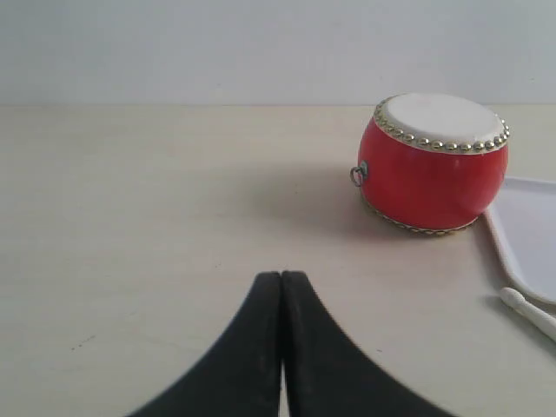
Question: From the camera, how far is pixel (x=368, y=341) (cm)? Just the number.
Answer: 31.9

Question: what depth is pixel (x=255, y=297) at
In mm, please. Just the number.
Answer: 99

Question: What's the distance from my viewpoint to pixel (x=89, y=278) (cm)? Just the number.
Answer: 36.3

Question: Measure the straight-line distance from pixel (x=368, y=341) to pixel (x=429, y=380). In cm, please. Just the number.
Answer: 4.7

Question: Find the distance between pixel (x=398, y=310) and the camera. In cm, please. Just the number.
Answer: 34.5

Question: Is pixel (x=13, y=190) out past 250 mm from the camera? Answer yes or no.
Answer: Yes

